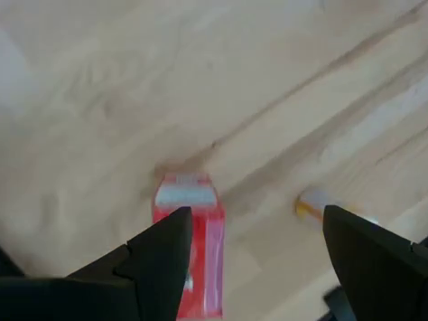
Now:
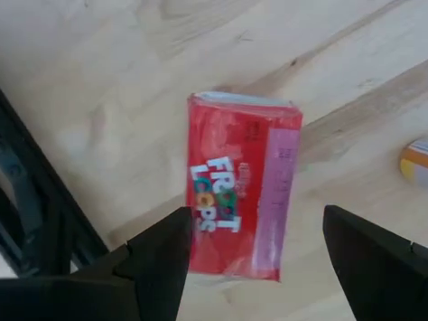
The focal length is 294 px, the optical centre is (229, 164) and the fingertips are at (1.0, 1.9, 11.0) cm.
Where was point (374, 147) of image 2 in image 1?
[277, 199]
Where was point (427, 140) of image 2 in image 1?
[311, 191]
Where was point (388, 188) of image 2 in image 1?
[290, 228]
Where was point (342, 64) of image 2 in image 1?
[248, 143]
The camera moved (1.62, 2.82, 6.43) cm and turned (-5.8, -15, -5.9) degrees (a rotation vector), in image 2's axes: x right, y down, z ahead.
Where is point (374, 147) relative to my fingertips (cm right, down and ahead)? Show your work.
Match in image 1: (277, 199)
Lens distortion: small
With the camera's turn undone = (277, 199) rotated by (5.8, 15, 5.9) degrees = (358, 180)
Shift in y = 180 - 147 = 33 px
Pixels from centre = 180 - 164 = 16 px
Depth = (focal length * move down - pixels from centre * move ahead) / shift = (294 * 2.82 - 16 * 6.43) / 33 = (829.08 - 102.88) / 33 = 726.2 / 33 = 22.0 cm
Right of the camera ~ 11.0 cm
Down from the camera ~ -1.3 cm
Offset = (right, down, depth) - fingertips = (11.0, -1.3, 22.0) - (1.0, 1.9, 11.0) = (10.0, -3.2, 11.0) cm
Between the fingers? no
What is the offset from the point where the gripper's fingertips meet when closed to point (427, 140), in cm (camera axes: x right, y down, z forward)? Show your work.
Match in image 1: (311, 191)
Lens distortion: small
With the camera's turn undone = (311, 191) rotated by (5.8, 15, 5.9) degrees = (400, 176)
Shift in y = 176 - 140 = 36 px
Pixels from centre = 176 - 164 = 12 px
Depth = (focal length * move down - pixels from centre * move ahead) / shift = (294 * 2.82 - 12 * 6.43) / 36 = (829.08 - 77.16) / 36 = 751.92 / 36 = 20.9 cm
Right of the camera ~ 14.3 cm
Down from the camera ~ -1.8 cm
Offset = (right, down, depth) - fingertips = (14.3, -1.8, 20.9) - (1.0, 1.9, 11.0) = (13.3, -3.7, 9.9) cm
Between the fingers? no
